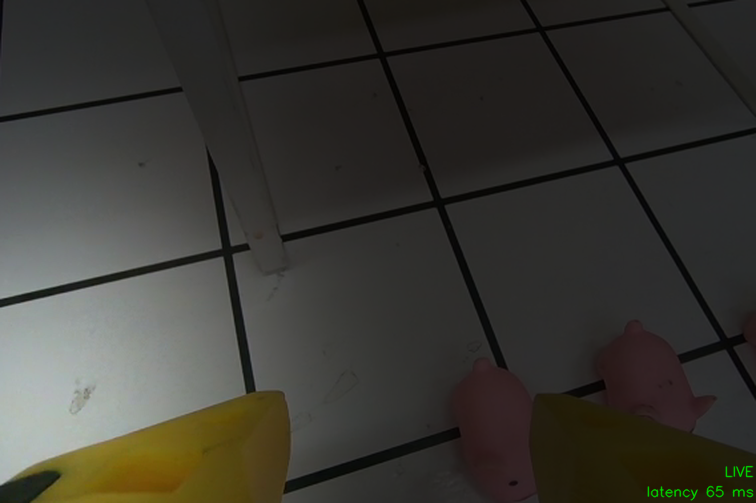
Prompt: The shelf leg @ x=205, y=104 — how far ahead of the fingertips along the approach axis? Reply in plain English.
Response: Around 6.9 cm forward.

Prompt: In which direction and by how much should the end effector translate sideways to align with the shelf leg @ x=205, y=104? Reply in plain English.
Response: Roughly 5.3 cm left.

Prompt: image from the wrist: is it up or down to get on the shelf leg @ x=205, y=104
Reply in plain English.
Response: Head up to aim at the shelf leg @ x=205, y=104.

